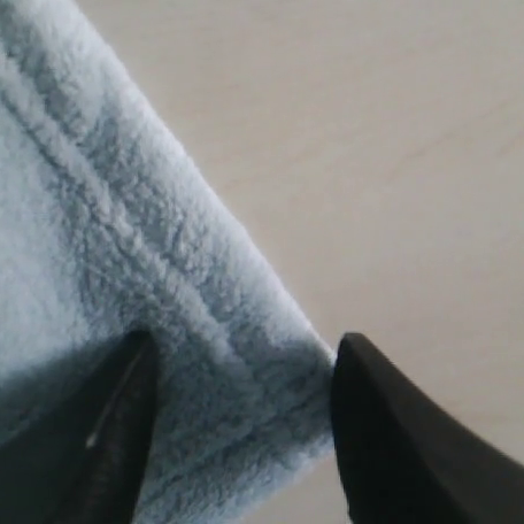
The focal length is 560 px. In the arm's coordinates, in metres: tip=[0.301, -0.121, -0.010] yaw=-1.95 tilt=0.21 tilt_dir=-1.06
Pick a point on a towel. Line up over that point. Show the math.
Towel: at (52, 224)
Spot straight below the gripper: (244, 374)
Offset right in the picture ≈ -0.038 m
Offset up in the picture ≈ 0.032 m
Picture right, in the arm's axes = (cos(yaw), sin(yaw)) = (cos(-1.95), sin(-1.95)) = (-0.370, -0.929)
Picture up, in the arm's axes = (-sin(yaw), cos(yaw)) = (0.929, -0.370)
Move = offset right * picture right + offset up * picture up = -0.038 * (-0.370, -0.929) + 0.032 * (0.929, -0.370) = (0.044, 0.023) m
Goal = tip + move = (0.301, -0.121) + (0.044, 0.023) = (0.345, -0.098) m
Distance to move = sqrt(0.044^2 + 0.023^2) = 0.050 m
Lined up before moving (within 0.02 m)? 0.050 >= 0.02, so no
